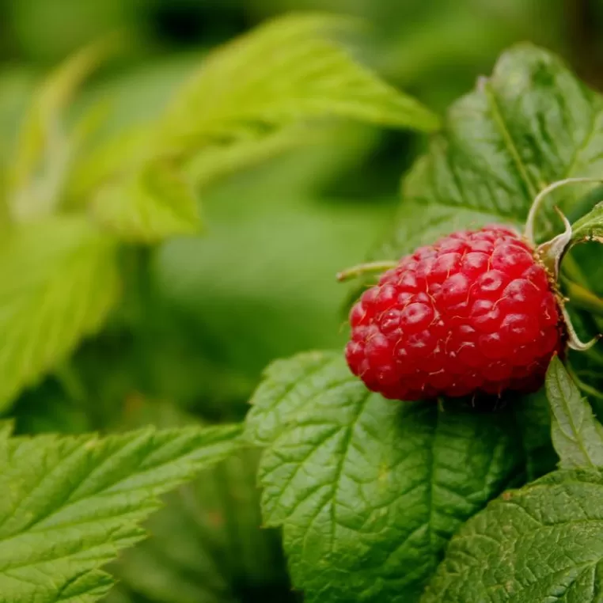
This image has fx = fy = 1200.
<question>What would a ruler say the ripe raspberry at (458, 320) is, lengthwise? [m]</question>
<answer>0.022 metres</answer>
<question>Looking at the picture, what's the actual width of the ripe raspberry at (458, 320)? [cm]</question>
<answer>1.5 centimetres</answer>
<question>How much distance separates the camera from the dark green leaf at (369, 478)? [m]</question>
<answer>0.127 metres</answer>
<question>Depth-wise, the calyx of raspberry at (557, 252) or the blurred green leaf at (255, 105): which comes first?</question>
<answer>the calyx of raspberry</answer>
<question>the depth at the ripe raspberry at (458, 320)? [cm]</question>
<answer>12.0 centimetres</answer>
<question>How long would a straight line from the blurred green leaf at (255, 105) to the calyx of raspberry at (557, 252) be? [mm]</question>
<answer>60 millimetres</answer>
